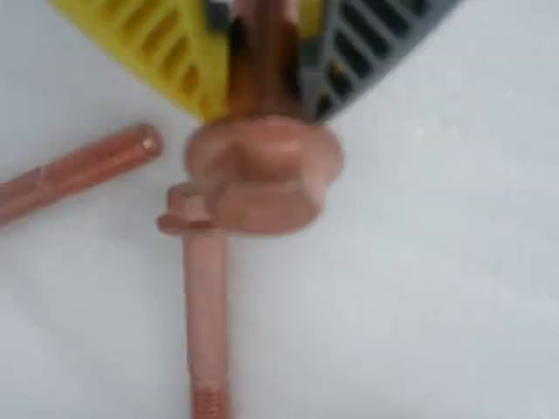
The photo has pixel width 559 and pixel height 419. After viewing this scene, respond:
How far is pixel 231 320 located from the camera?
0.611ft

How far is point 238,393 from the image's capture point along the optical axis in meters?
0.176

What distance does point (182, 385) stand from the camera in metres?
0.179

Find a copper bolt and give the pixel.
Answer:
(263, 170)
